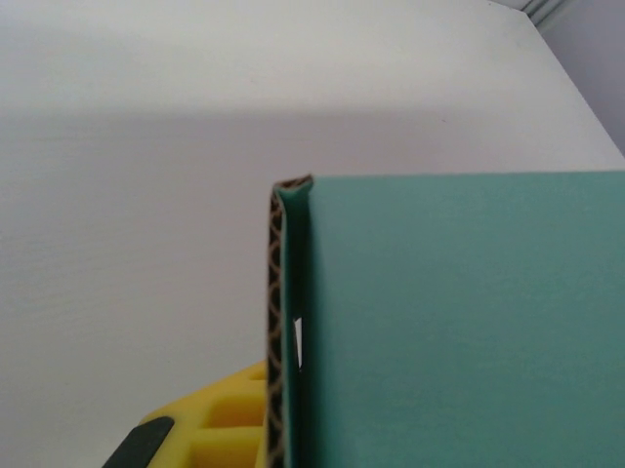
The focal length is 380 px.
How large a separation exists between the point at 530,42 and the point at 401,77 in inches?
13.51

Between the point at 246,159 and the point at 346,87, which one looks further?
the point at 346,87

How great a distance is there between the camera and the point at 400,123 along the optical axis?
287 mm

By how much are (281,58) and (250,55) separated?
0.02 meters

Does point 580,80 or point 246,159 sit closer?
point 246,159

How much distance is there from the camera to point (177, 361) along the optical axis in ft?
0.48

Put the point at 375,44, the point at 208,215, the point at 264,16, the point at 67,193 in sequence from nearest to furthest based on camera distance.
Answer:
the point at 67,193, the point at 208,215, the point at 264,16, the point at 375,44

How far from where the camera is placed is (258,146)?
0.21 meters

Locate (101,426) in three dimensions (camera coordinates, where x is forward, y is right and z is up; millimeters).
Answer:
(127, -70, -65)

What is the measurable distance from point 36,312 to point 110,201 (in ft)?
0.17

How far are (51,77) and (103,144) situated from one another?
39 millimetres

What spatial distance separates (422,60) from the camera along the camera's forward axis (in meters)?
0.35

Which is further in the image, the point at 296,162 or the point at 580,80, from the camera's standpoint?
the point at 580,80

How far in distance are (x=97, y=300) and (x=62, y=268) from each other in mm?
18

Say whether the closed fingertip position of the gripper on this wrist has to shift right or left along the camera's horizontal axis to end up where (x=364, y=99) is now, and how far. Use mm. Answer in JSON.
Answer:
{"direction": "right", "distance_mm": 38}

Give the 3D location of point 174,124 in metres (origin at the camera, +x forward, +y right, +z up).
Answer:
(0.190, -0.068, 0.055)

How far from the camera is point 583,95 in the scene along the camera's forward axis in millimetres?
610

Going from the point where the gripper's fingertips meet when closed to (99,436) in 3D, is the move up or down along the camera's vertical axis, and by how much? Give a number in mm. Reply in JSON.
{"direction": "down", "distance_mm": 33}

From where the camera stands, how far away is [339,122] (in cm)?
25.3

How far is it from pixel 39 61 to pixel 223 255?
12.0cm

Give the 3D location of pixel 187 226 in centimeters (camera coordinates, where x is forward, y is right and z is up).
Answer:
(17.1, -5.5, 0.3)

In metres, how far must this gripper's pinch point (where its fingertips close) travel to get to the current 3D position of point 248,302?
0.08

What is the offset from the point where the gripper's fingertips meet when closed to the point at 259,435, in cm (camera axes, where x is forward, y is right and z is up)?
(-3.4, -1.0, 0.3)

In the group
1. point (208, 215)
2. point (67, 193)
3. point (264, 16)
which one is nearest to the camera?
point (67, 193)

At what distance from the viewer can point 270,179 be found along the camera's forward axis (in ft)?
0.67

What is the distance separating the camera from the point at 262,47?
247 millimetres

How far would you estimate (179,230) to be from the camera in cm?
16.9
